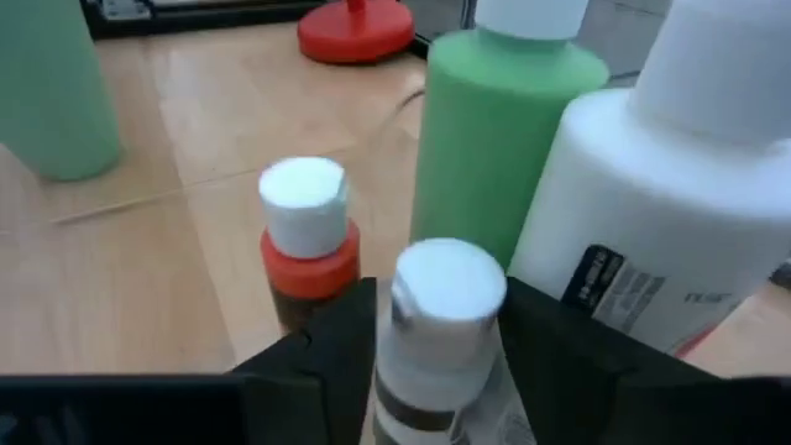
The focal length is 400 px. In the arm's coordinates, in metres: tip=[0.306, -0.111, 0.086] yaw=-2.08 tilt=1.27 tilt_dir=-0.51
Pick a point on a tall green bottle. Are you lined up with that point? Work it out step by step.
Tall green bottle: pixel (497, 136)
Where the gripper would land if lowered straight down: (436, 293)
Gap right in the image ~ 0.014 m
Gap up in the image ~ 0.018 m
Image right, in the arm's axes = (cos(yaw), sin(yaw)) = (cos(-2.08), sin(-2.08)) = (-0.487, -0.873)
Image up, in the arm's axes = (-sin(yaw), cos(yaw)) = (0.873, -0.487)
Move = gap right * image right + gap up * image up = 0.014 * (-0.487, -0.873) + 0.018 * (0.873, -0.487) = (0.009, -0.021) m
New position = tip + move = (0.306, -0.111) + (0.009, -0.021) = (0.315, -0.132) m
Distance to move = sqrt(0.009**2 + (-0.021)**2) = 0.023 m
Lined up (within 0.02 m)? 0.023 >= 0.02, so no
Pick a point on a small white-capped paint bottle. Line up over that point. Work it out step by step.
Small white-capped paint bottle: pixel (446, 297)
Where the gripper would land if lowered straight down: (436, 293)
Gap right in the image ~ 0.000 m
Gap up in the image ~ -0.013 m
Image right, in the arm's axes = (cos(yaw), sin(yaw)) = (cos(-2.08), sin(-2.08)) = (-0.487, -0.873)
Image up, in the arm's axes = (-sin(yaw), cos(yaw)) = (0.873, -0.487)
Move = gap right * image right + gap up * image up = 0.000 * (-0.487, -0.873) + (-0.013) * (0.873, -0.487) = (-0.011, 0.006) m
New position = tip + move = (0.306, -0.111) + (-0.011, 0.006) = (0.295, -0.105) m
Distance to move = sqrt((-0.011)**2 + 0.006**2) = 0.013 m
Lined up already (within 0.02 m)? 0.013 < 0.02, so yes
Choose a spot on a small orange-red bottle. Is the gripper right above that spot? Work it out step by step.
Small orange-red bottle: pixel (307, 241)
Where the gripper would land if lowered straight down: (436, 293)
Gap right in the image ~ -0.036 m
Gap up in the image ~ 0.012 m
Image right, in the arm's axes = (cos(yaw), sin(yaw)) = (cos(-2.08), sin(-2.08)) = (-0.487, -0.873)
Image up, in the arm's axes = (-sin(yaw), cos(yaw)) = (0.873, -0.487)
Move = gap right * image right + gap up * image up = -0.036 * (-0.487, -0.873) + 0.012 * (0.873, -0.487) = (0.028, 0.026) m
New position = tip + move = (0.306, -0.111) + (0.028, 0.026) = (0.334, -0.085) m
Distance to move = sqrt(0.028**2 + 0.026**2) = 0.038 m
Lined up (within 0.02 m)? 0.038 >= 0.02, so no
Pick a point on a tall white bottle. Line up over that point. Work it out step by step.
Tall white bottle: pixel (674, 203)
Where the gripper would land if lowered straight down: (436, 293)
Gap right in the image ~ 0.035 m
Gap up in the image ~ -0.019 m, after correcting for the viewing angle (in raw pixels, the point is above the landing spot)
Image right, in the arm's axes = (cos(yaw), sin(yaw)) = (cos(-2.08), sin(-2.08)) = (-0.487, -0.873)
Image up, in the arm's axes = (-sin(yaw), cos(yaw)) = (0.873, -0.487)
Move = gap right * image right + gap up * image up = 0.035 * (-0.487, -0.873) + (-0.019) * (0.873, -0.487) = (-0.034, -0.021) m
New position = tip + move = (0.306, -0.111) + (-0.034, -0.021) = (0.272, -0.132) m
Distance to move = sqrt((-0.034)**2 + (-0.021)**2) = 0.040 m
Lined up already (within 0.02 m)? 0.040 >= 0.02, so no
